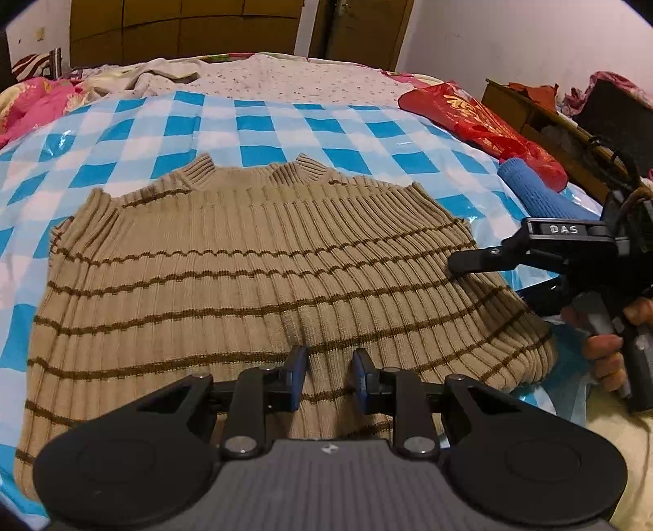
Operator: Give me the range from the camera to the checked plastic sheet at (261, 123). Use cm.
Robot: 40.9 cm.
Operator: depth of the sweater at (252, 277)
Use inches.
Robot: 7.4 in.
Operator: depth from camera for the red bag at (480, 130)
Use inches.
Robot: 21.2 in.
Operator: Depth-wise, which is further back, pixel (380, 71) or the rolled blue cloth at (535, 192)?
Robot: Pixel (380, 71).
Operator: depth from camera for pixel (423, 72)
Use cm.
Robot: 226.6 cm.
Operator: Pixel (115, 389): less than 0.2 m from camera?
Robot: Yes.
